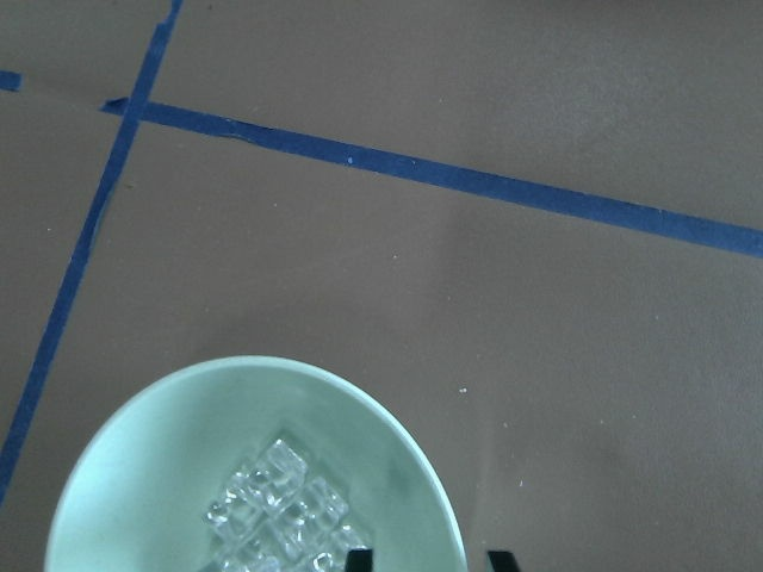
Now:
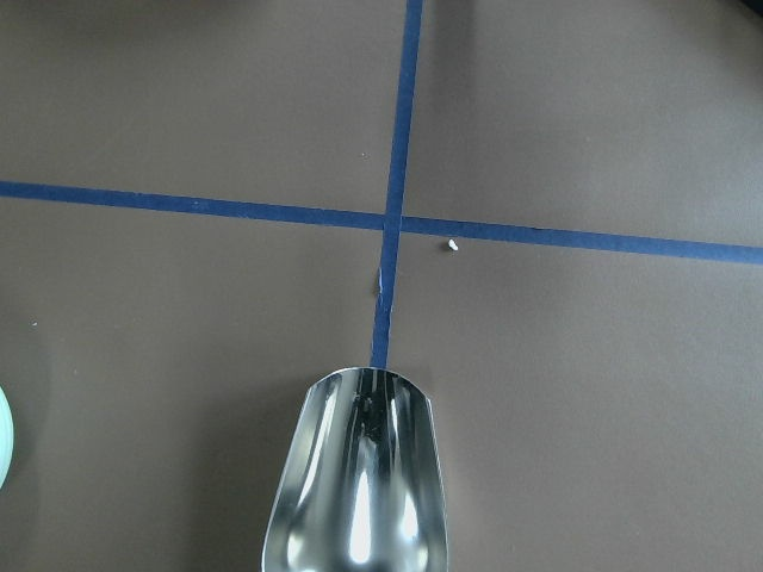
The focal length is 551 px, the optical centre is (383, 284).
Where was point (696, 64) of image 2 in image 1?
out of view
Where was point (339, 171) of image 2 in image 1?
out of view
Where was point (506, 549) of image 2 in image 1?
out of view
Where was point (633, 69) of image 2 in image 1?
out of view
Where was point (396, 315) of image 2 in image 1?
out of view
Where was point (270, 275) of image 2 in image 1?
out of view
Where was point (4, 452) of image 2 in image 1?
out of view
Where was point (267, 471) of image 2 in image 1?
out of view
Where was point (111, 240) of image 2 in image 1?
[610, 278]
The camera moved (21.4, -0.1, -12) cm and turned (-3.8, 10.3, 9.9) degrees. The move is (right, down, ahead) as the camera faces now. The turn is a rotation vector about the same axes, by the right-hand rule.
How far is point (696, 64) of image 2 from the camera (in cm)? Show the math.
Match in image 1: out of view, so can't triangulate
Depth ≈ 33.9 cm
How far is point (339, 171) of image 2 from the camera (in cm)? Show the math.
Match in image 1: out of view, so can't triangulate
Depth ≈ 34.1 cm
